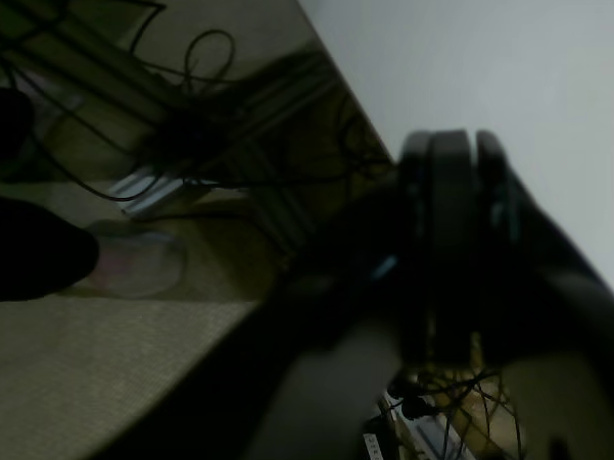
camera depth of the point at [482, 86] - 23.5 centimetres
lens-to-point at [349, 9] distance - 24.4 centimetres
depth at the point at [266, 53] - 101.8 centimetres
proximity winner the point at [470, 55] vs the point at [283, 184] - The point at [470, 55]
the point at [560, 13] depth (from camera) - 23.2 centimetres
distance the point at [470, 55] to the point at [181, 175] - 80.3 centimetres
